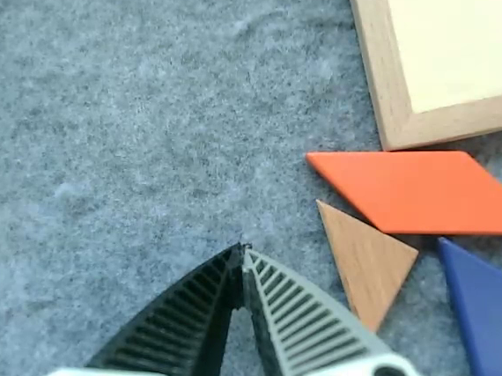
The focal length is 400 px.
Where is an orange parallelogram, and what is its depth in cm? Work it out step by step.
Pixel: (422, 192)
Edges: (425, 151), (425, 233)
Size in the image = 233 - 151 = 82 px
Physical size: about 2.5 cm
Depth = focal length * physical size / size in the image = 400 * 2.5 / 82 = 12.2 cm
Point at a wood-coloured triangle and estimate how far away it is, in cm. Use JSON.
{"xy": [366, 262], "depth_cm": 12.0}
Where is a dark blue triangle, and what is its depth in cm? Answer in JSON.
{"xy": [501, 325], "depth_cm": 11.4}
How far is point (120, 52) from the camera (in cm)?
14.5
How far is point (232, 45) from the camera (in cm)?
14.0
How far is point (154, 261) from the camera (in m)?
0.137
